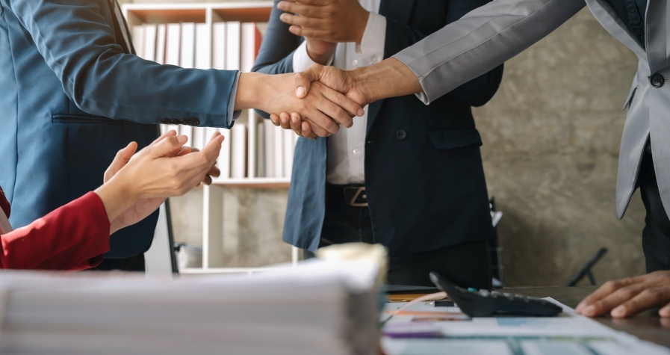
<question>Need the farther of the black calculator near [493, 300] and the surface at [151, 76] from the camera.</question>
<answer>The surface at [151, 76].</answer>
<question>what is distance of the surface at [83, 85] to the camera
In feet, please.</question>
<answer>4.3ft.</answer>
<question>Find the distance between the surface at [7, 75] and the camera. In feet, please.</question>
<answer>4.4ft.</answer>
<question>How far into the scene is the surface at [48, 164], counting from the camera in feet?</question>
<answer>4.3ft.</answer>
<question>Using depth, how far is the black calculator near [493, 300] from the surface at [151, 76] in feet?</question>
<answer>2.5ft.</answer>
